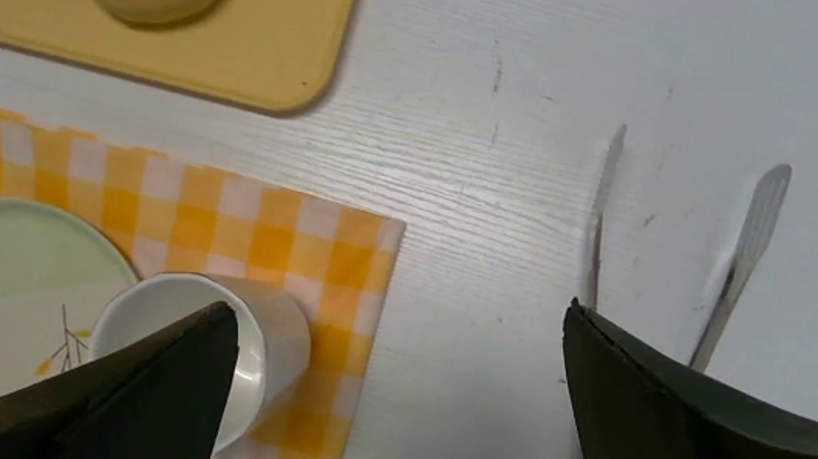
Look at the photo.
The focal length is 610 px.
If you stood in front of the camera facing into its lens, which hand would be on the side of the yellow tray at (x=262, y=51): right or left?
Right.

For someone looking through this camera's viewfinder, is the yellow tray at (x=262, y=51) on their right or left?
Left.

